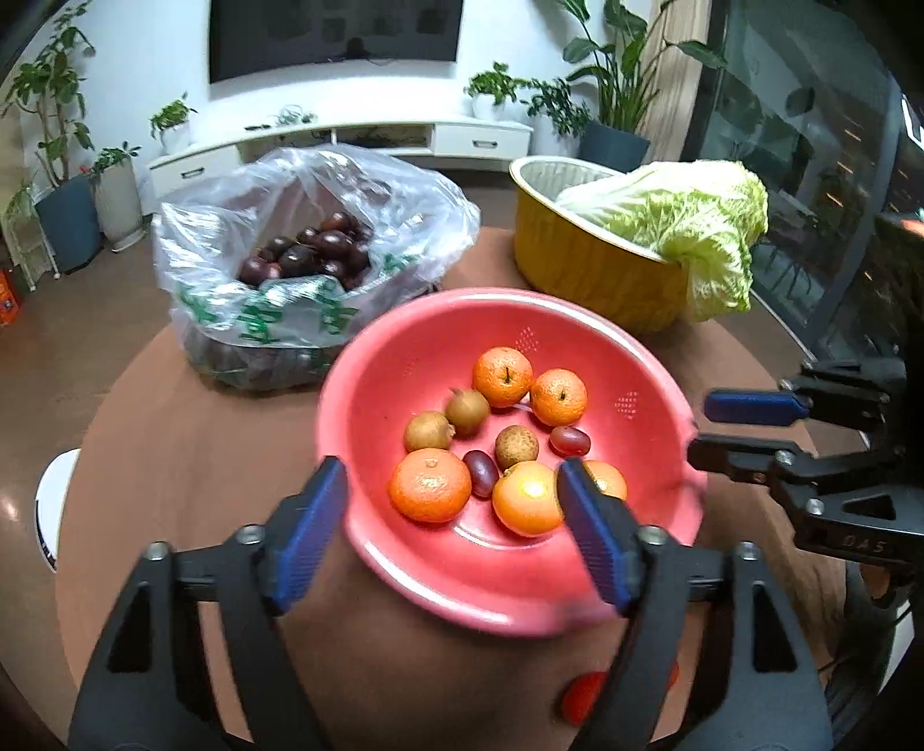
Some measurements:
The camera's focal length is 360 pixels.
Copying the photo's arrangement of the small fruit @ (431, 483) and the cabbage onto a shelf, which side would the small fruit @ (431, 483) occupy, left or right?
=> left
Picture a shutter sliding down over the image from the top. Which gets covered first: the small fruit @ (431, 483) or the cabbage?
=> the cabbage
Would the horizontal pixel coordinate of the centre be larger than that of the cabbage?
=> no
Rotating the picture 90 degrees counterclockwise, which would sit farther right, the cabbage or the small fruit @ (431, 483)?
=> the small fruit
